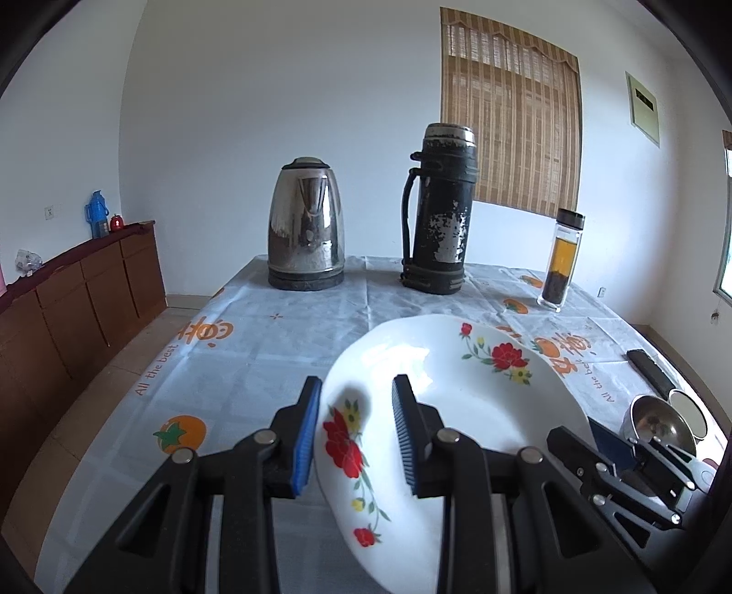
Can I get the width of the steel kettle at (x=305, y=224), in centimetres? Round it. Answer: Around 14 cm, I'd say.
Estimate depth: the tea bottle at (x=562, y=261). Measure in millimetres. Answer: Around 460 mm.
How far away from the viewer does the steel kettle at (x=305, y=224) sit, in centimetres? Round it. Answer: Looks like 48 cm.
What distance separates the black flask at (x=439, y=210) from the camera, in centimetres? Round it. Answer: 46 cm from the camera.
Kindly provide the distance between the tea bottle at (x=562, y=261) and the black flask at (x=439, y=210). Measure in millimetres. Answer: Around 289 mm, point to point.
